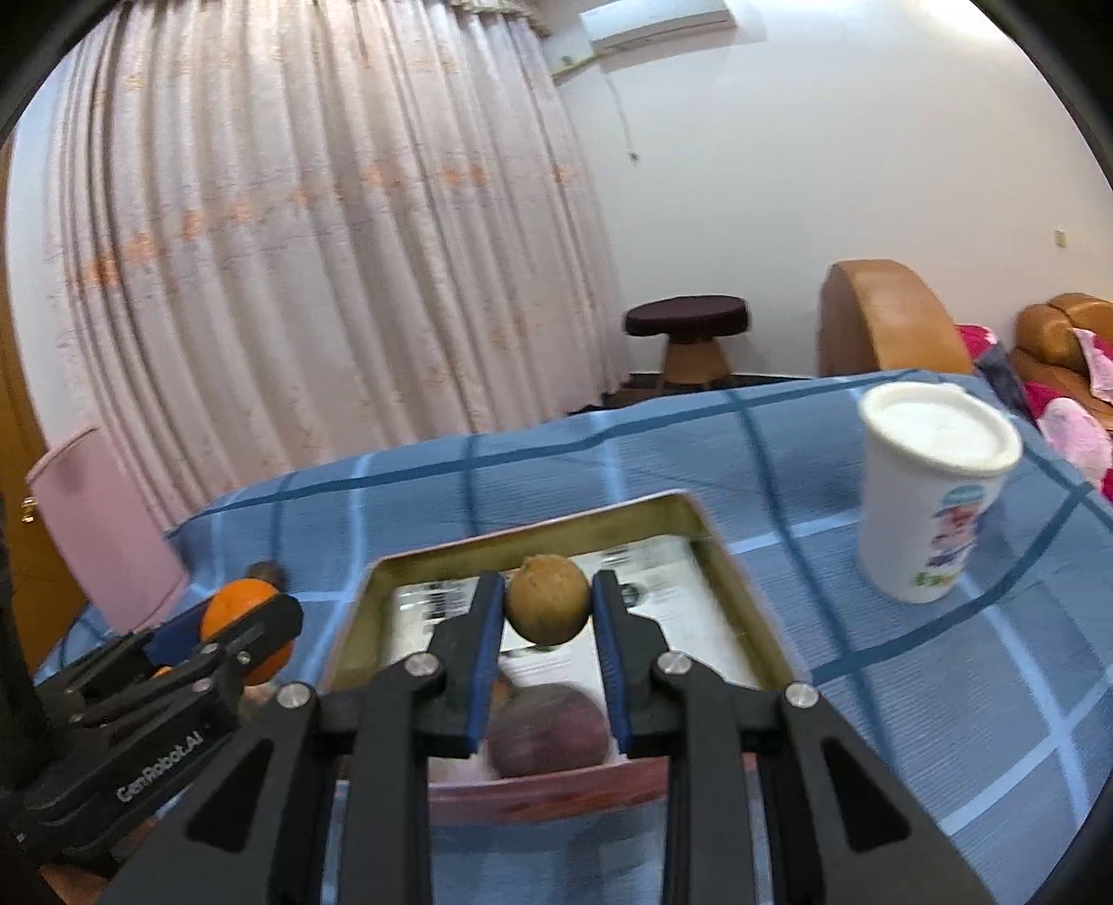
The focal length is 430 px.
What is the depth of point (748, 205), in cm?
169.9
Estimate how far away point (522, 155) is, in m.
1.599
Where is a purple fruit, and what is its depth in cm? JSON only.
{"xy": [550, 727], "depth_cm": 12.9}
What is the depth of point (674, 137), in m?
1.660
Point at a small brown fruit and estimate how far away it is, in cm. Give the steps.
Pixel: (550, 595)
Opposite edges: (548, 554), (548, 646)
Apparent span = 646 − 554 = 92 px
Physical span ≈ 2.5 cm
Depth = focal length × physical span ÷ apparent span = 430 × 2.5 ÷ 92 = 11.7 cm
